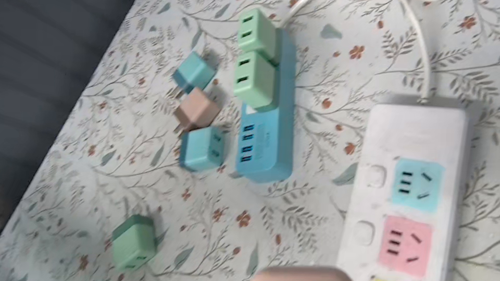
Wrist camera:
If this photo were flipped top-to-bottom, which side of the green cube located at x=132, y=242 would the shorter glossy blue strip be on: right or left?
Right
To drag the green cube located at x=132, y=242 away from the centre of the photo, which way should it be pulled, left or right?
Left
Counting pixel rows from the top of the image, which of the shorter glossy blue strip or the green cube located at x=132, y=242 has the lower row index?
The shorter glossy blue strip
